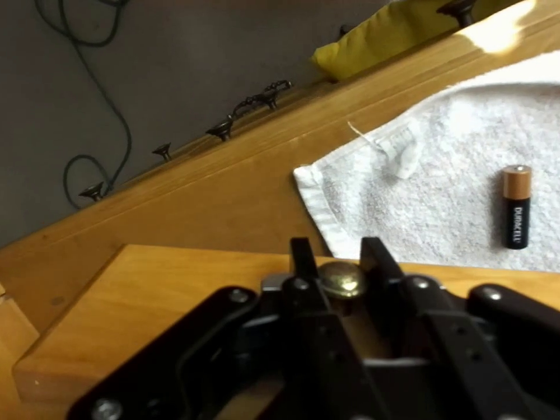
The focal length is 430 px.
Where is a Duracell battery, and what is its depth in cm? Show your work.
Location: (517, 172)
Endpoints: (517, 165), (517, 249)
Size in the image = 249 - 165 = 84 px
True size ≈ 5.0 cm
Distance = focal length × true size / size in the image = 430 × 5.0 / 84 = 25.6 cm
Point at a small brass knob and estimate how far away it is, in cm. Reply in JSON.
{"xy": [343, 277], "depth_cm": 15.1}
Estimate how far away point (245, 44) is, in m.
1.043
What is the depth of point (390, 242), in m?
0.286
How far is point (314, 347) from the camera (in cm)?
9.3
